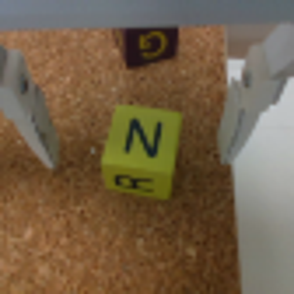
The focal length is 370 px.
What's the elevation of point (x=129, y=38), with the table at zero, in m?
It's 0.027 metres up.

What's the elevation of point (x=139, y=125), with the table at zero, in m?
Its height is 0.035 metres.

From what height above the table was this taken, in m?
It's 0.187 metres up.

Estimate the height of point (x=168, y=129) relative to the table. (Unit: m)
It's 0.034 metres up.

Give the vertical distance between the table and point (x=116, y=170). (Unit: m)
It's 0.028 metres up.

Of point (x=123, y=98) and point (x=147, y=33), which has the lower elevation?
Point (x=123, y=98) is lower.

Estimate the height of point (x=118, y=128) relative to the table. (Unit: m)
It's 0.034 metres up.

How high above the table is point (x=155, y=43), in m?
It's 0.018 metres up.

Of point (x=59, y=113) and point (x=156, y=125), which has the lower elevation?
Point (x=59, y=113) is lower.

